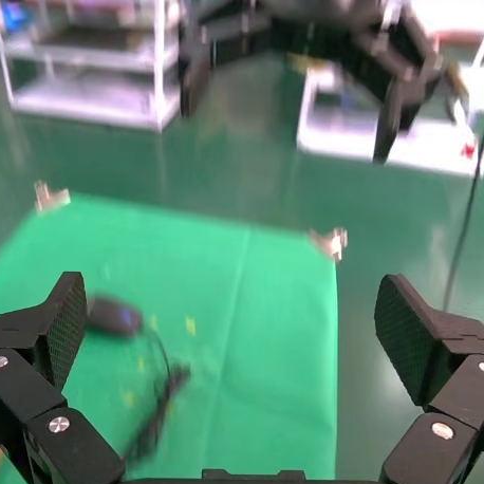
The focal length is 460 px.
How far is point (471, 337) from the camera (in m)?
0.12
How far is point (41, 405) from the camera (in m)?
0.09
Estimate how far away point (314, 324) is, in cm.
67.0
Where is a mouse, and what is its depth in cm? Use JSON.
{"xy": [113, 316], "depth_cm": 62.1}
